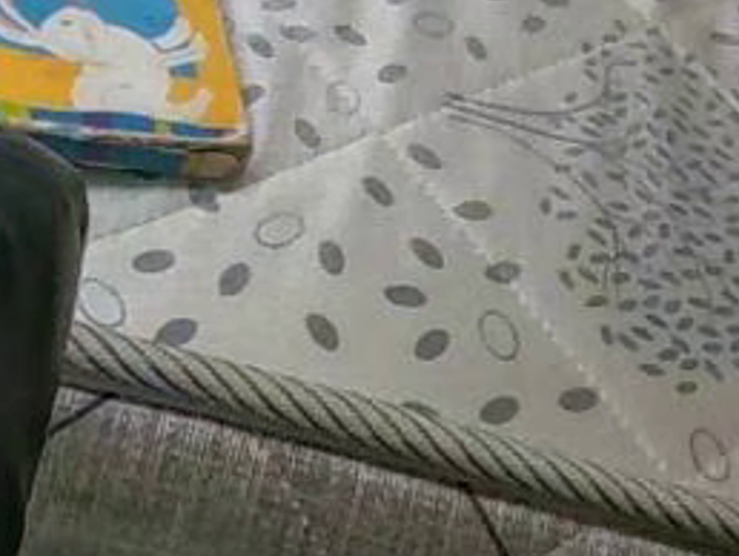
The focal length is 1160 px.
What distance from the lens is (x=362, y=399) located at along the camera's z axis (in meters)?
0.22

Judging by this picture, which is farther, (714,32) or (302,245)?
(714,32)

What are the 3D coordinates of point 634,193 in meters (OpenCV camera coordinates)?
(0.063, -0.021, 0.279)

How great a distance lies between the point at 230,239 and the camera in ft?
0.79

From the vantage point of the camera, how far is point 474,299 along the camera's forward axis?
0.25m

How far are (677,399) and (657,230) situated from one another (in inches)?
1.77

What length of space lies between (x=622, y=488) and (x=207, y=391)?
8.2 centimetres

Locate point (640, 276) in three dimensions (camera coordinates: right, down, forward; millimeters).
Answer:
(61, -1, 264)

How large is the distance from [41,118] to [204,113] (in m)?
0.04

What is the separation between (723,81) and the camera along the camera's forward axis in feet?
1.03

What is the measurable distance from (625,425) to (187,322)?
9.0 centimetres

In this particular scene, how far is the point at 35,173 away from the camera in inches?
3.64

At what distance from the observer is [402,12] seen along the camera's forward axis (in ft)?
0.97

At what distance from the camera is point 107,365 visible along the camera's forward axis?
0.21 m

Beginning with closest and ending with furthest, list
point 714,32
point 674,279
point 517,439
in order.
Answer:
point 517,439 → point 674,279 → point 714,32

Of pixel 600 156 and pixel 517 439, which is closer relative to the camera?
pixel 517 439

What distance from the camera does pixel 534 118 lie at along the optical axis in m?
0.28

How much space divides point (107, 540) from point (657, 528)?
0.10m

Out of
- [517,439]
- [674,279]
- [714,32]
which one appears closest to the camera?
[517,439]

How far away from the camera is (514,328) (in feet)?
0.81

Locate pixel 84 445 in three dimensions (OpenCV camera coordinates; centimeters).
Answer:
(-5.1, 3.0, 21.6)

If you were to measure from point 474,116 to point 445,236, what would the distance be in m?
0.04
